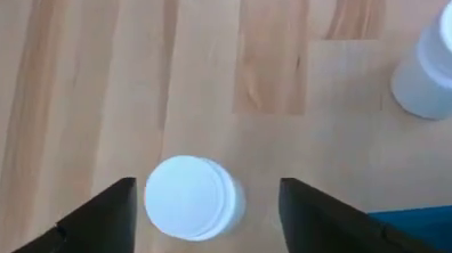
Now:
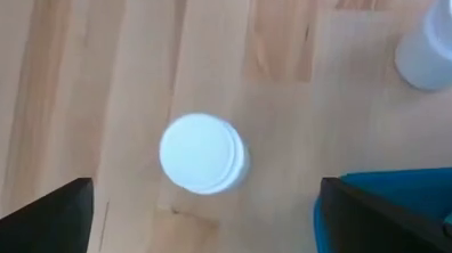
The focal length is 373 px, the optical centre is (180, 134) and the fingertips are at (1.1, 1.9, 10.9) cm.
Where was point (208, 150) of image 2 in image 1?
[196, 194]
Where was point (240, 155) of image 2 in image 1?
[231, 198]
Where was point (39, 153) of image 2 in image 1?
[28, 200]
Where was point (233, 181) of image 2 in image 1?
[226, 226]
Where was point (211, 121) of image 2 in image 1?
[198, 162]
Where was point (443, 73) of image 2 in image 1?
[442, 101]
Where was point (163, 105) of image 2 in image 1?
[155, 143]
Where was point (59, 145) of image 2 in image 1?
[48, 191]
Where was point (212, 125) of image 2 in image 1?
[199, 167]
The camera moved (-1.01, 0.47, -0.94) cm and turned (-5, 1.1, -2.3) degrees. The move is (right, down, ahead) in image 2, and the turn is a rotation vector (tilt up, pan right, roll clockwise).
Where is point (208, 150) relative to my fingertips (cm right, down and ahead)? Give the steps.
Match in image 1: (196, 194)
Lens distortion: small
Corrected for the turn = (196, 194) rotated by (5, -1.1, 2.3) degrees = (187, 161)
Shift in x = 187 - 208 = -21 px
Pixels from centre = 187 - 180 = 7 px
Depth = (focal length * move right - pixels from centre * move ahead) / shift = (373 * (-1.01) - 7 * (-0.94)) / (-21) = (-376.73 - (-6.58)) / (-21) = -370.15 / (-21) = 17.6 cm
Right of the camera = (x - centre x) * depth / focal length = (208 - 180) * 17.6 / 373 = 1.3 cm
Down from the camera = (y - centre y) * depth / focal length = (150 - 134) * 17.6 / 373 = 0.8 cm
From the fingertips = (right, down, depth) - fingertips = (1.3, 0.8, 17.6) - (1.1, 1.9, 10.9) = (0.2, -1.1, 6.7) cm
Would the fingertips close on that exact spot? no
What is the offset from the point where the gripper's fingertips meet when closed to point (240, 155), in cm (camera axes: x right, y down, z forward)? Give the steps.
Match in image 1: (231, 198)
Lens distortion: small
Corrected for the turn = (231, 198) rotated by (5, -1.1, 2.3) degrees = (221, 167)
Shift in x = 221 - 240 = -19 px
Pixels from centre = 221 - 180 = 41 px
Depth = (focal length * move right - pixels from centre * move ahead) / shift = (373 * (-1.01) - 41 * (-0.94)) / (-19) = (-376.73 - (-38.54)) / (-19) = -338.19 / (-19) = 17.8 cm
Right of the camera = (x - centre x) * depth / focal length = (240 - 180) * 17.8 / 373 = 2.9 cm
Down from the camera = (y - centre y) * depth / focal length = (155 - 134) * 17.8 / 373 = 1.0 cm
From the fingertips = (right, down, depth) - fingertips = (2.9, 1.0, 17.8) - (1.1, 1.9, 10.9) = (1.8, -0.9, 6.9) cm
Would the fingertips close on that exact spot? no
